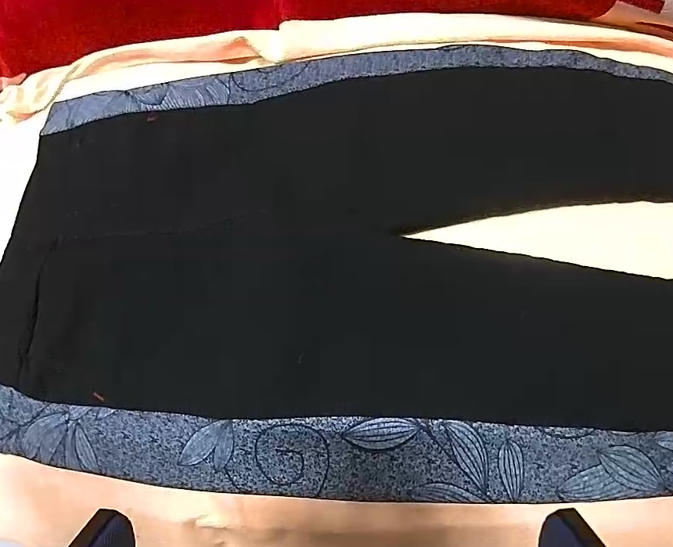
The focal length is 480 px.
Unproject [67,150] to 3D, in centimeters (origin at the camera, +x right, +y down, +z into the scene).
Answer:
(-26.3, -13.5, 41.8)

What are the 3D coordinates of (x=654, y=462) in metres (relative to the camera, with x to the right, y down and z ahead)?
(0.224, 0.119, 0.263)

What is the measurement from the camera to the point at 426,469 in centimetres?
28.6

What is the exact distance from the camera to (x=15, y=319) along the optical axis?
0.351 meters

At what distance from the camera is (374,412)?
300 millimetres

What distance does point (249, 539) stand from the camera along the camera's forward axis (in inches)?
12.82

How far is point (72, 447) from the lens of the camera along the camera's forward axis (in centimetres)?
31.6

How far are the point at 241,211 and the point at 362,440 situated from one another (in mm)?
193

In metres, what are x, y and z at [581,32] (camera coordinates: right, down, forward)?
(0.235, -0.252, 0.391)

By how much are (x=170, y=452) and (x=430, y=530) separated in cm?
19.3

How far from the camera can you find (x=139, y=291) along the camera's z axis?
1.148 feet

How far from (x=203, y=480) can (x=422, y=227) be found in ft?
0.777

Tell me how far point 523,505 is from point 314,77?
393 mm

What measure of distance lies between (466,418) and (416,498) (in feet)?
0.204

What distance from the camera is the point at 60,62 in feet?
1.514

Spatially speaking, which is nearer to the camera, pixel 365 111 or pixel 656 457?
pixel 656 457

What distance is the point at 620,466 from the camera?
0.267 meters

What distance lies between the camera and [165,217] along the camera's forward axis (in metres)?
0.374

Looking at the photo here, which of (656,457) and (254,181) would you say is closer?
(656,457)

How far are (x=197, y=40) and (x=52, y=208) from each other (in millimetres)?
220
